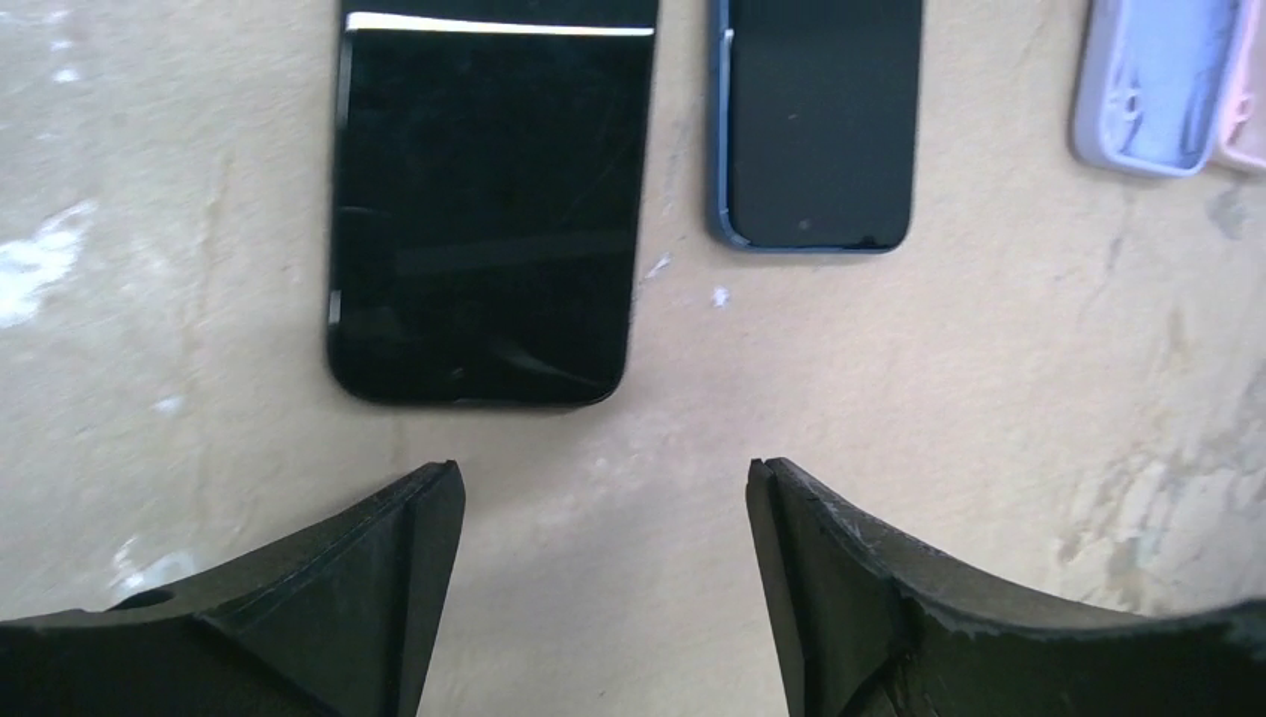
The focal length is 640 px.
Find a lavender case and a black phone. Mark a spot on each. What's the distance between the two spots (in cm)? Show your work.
Lavender case: pixel (1162, 44), depth ≈ 24.3 cm
Black phone: pixel (494, 90), depth ≈ 14.4 cm
Difference across the image ≈ 24.0 cm
Depth difference = 24.3 - 14.4 = 9.9 cm
Distance = √(difference across the image² + depth difference²) = √(24.0² + 9.9²) = 26.0 cm
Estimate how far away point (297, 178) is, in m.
0.136
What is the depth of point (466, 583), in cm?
16.7
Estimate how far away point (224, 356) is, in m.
0.136
